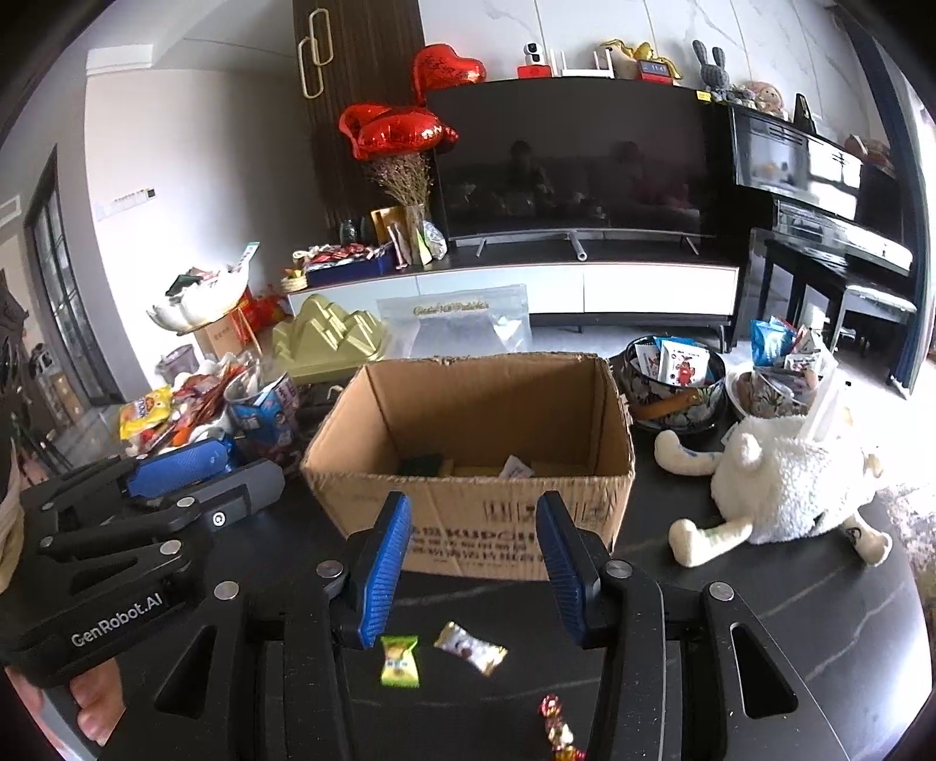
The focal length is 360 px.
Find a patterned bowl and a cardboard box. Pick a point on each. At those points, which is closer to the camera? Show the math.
Patterned bowl: at (700, 408), depth: about 38.8 cm
Cardboard box: at (557, 410), depth: about 35.1 cm
Depths: 35.1 < 38.8
Closer: cardboard box
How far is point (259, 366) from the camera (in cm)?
49.9
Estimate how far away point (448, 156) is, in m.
1.264
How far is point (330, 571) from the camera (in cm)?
7.8
